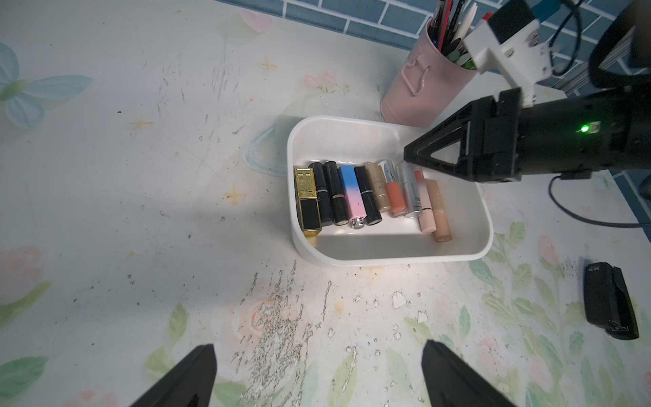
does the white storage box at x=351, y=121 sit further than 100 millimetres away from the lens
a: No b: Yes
b

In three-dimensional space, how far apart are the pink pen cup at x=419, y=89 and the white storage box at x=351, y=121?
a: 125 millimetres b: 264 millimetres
a

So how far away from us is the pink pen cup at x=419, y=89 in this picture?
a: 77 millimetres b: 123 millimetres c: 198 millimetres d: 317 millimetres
d

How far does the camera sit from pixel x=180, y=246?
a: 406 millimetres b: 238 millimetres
b

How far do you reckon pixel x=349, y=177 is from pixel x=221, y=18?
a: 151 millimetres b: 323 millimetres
b

